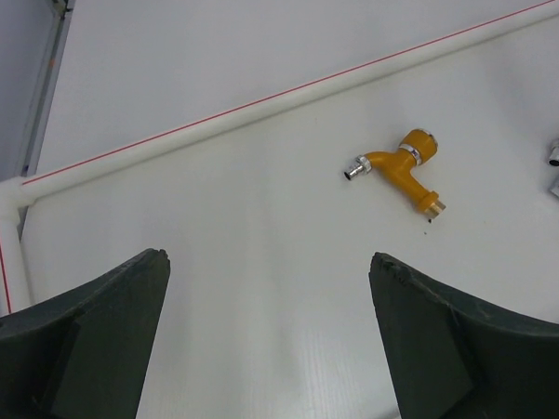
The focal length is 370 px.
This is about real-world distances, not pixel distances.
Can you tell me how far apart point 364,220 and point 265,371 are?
19.0cm

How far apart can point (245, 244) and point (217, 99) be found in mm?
201

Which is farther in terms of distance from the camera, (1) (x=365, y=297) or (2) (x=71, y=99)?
(2) (x=71, y=99)

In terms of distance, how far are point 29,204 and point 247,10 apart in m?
0.399

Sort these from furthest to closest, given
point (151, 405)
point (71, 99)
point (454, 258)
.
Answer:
point (71, 99)
point (454, 258)
point (151, 405)

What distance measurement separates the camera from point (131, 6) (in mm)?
546

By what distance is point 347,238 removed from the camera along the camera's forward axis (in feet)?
1.318

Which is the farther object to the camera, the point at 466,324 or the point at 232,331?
the point at 232,331

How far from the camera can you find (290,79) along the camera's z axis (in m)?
0.482

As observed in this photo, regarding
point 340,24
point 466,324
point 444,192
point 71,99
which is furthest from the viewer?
point 340,24

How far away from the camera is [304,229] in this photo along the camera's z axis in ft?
1.329

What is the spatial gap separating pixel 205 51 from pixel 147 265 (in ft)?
1.499

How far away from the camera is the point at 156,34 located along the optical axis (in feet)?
1.715

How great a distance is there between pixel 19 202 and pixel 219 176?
0.223 m

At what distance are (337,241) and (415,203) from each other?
4.00 inches

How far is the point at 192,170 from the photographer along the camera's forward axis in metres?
0.434

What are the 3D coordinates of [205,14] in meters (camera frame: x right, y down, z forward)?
(-0.110, -0.288, 0.540)

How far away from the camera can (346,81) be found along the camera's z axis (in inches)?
19.02

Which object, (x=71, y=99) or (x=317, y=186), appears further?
(x=71, y=99)

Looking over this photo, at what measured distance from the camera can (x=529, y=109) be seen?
0.477m

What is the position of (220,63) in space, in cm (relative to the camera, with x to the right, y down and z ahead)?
(-8.0, -20.0, 50.1)

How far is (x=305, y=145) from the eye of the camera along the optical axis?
450 mm

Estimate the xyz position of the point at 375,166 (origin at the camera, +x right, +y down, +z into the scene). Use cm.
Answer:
(11.1, -4.9, 42.5)
